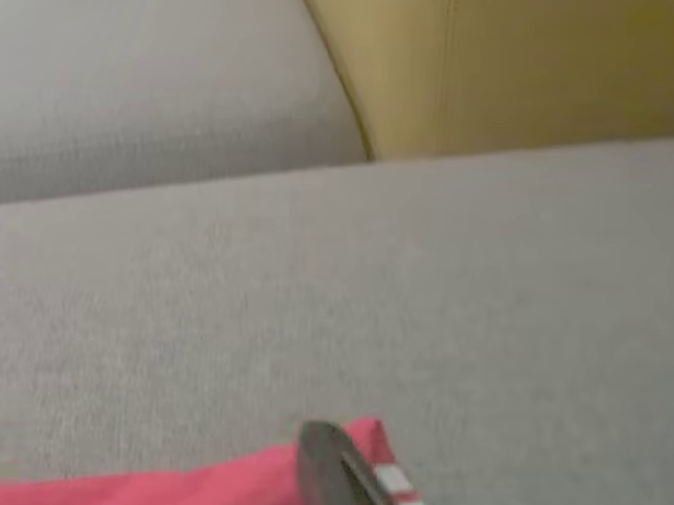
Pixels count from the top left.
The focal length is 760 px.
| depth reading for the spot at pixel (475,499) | 23.5 centimeters |
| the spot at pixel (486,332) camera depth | 30.4 centimeters |
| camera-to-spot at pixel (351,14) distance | 72.9 centimeters |
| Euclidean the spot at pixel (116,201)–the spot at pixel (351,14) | 37.6 centimeters |
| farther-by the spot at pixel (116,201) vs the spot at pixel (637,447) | 16.4 centimeters |
